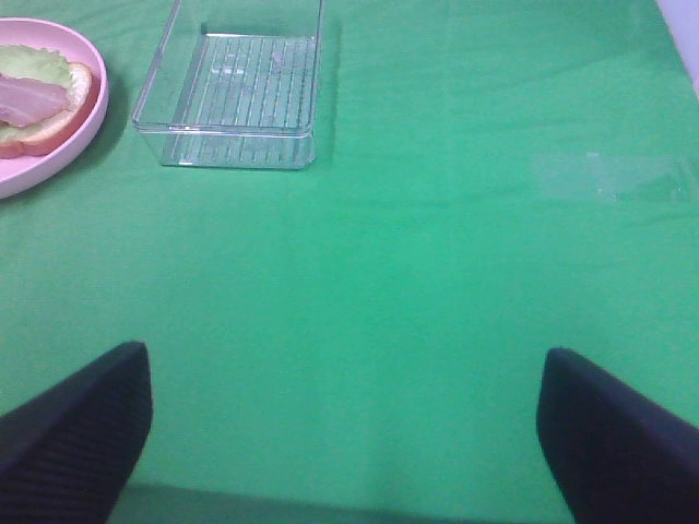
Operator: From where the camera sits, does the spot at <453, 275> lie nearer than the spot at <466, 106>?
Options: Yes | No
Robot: Yes
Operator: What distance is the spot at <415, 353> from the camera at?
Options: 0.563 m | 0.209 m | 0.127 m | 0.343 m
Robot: 0.343 m
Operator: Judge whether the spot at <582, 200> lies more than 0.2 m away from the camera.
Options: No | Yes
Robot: Yes
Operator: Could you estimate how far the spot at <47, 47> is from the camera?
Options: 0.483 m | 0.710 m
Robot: 0.483 m
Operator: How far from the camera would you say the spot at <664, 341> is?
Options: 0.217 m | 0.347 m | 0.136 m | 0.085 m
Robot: 0.347 m
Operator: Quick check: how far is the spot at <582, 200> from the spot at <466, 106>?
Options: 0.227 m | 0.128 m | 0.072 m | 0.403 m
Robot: 0.128 m
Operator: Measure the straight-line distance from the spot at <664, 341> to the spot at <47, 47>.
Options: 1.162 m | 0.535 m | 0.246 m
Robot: 0.535 m
